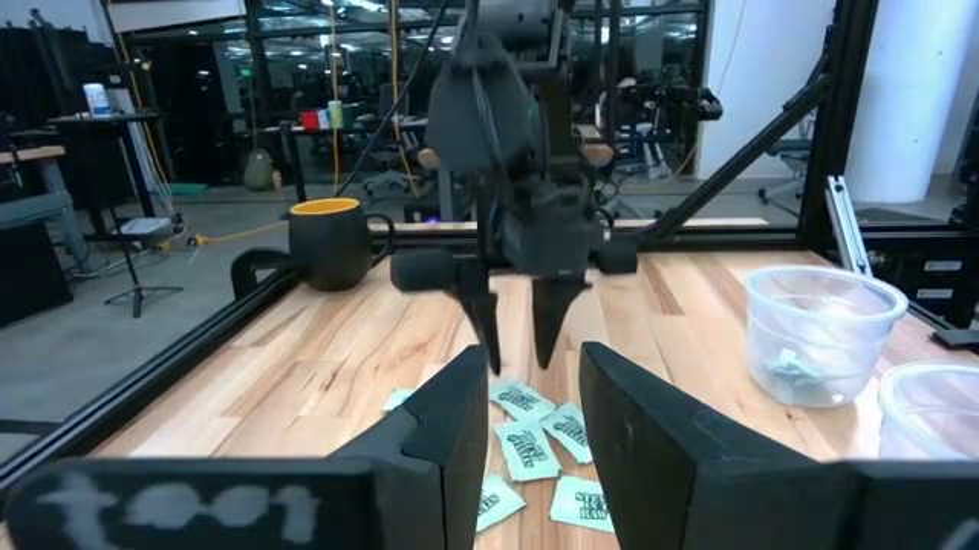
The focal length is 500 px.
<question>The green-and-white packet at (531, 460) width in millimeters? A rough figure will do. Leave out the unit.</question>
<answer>33</answer>
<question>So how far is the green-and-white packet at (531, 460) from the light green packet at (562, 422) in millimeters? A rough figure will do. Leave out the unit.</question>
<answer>47</answer>
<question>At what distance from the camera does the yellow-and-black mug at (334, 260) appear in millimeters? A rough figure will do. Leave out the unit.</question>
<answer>621</answer>
